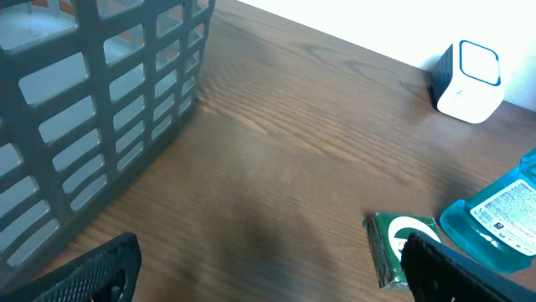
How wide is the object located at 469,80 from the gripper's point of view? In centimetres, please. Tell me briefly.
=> In reality, the object located at 469,80 is 12.7 centimeters wide.
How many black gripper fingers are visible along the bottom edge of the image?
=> Two gripper fingers.
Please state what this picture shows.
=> The picture shows a brown wood-grain surface holding a grey slatted basket, a teal bottle, a small green packet and a small white box-shaped object.
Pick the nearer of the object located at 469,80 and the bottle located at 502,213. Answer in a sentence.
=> For the object located at 469,80 versus the bottle located at 502,213, closer to the camera is the bottle.
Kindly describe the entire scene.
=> A grey plastic basket with rectangular openings stands on the left side of a brown wood-grain surface. On the right are a partly visible teal bottle with a white label and a small green item with a white circular design. A white object with rounded edges rests further back, near a pale wall.
